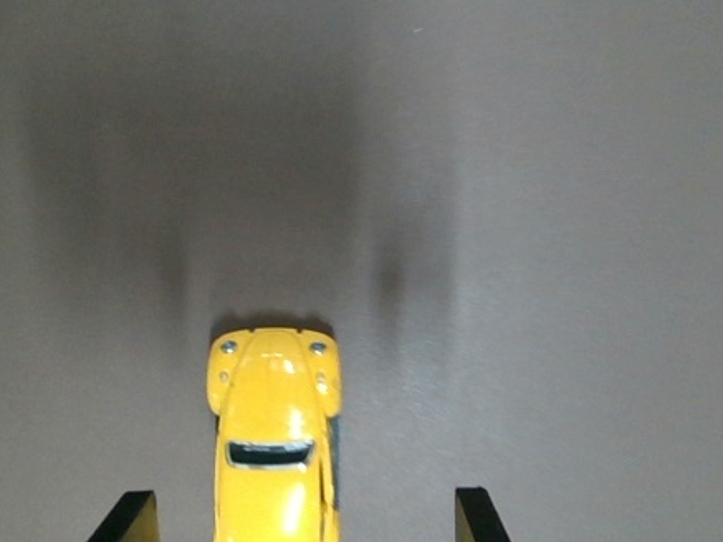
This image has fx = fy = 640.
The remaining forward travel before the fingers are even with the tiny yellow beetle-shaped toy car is 0.032 m.
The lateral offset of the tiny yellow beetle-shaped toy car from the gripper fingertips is 0.013 m to the left.
